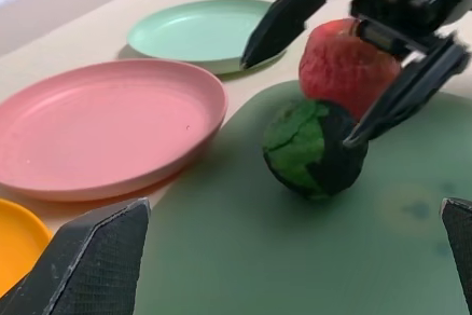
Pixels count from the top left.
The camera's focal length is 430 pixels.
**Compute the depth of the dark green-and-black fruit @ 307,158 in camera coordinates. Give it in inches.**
8.9 inches.

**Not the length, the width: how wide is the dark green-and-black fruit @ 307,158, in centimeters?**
4.9 centimeters.

